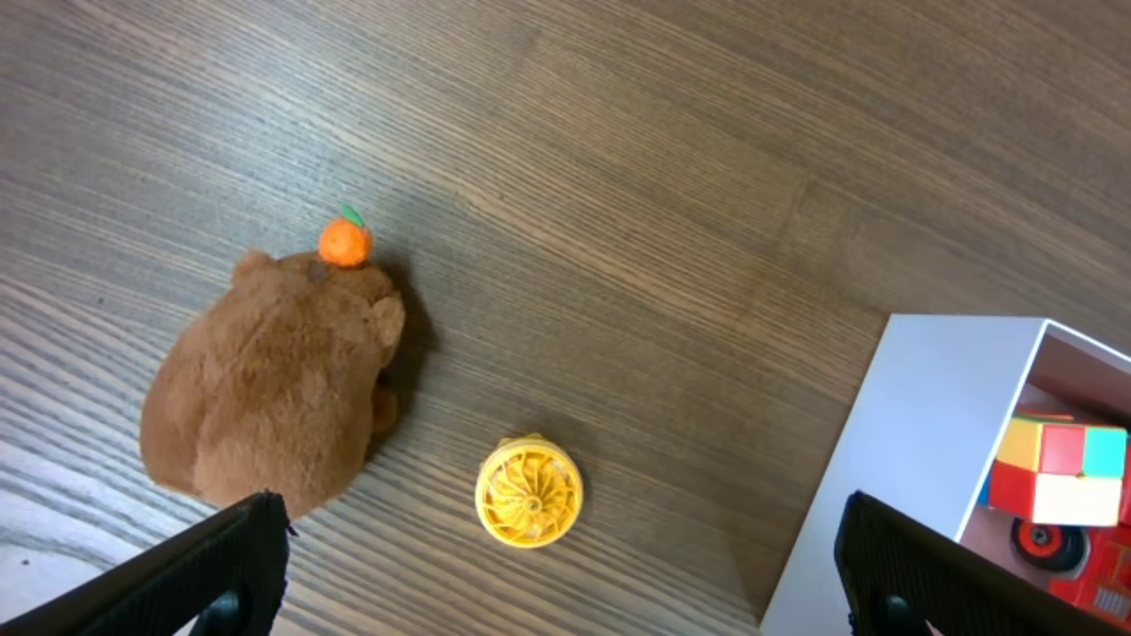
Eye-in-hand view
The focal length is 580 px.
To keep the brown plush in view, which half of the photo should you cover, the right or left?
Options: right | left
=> right
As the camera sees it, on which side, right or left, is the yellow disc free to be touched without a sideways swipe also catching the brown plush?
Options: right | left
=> right
